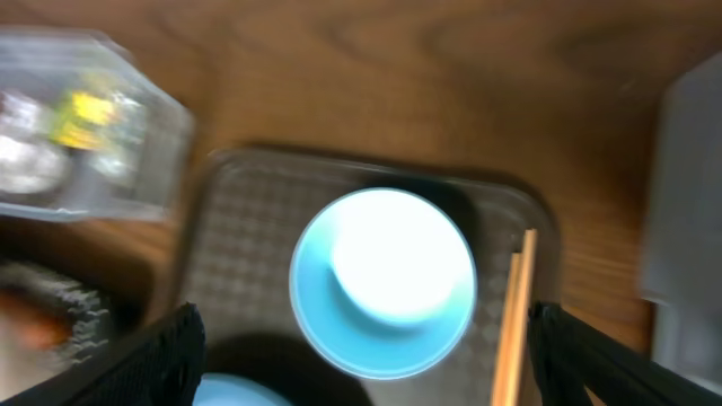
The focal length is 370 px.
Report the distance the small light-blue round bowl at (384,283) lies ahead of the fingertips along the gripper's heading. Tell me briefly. 0.156 m more.
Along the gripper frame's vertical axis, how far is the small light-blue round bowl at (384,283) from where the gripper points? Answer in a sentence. Move 0.101 m down.
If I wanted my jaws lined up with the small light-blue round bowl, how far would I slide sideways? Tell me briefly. Close to 0.019 m to the right.
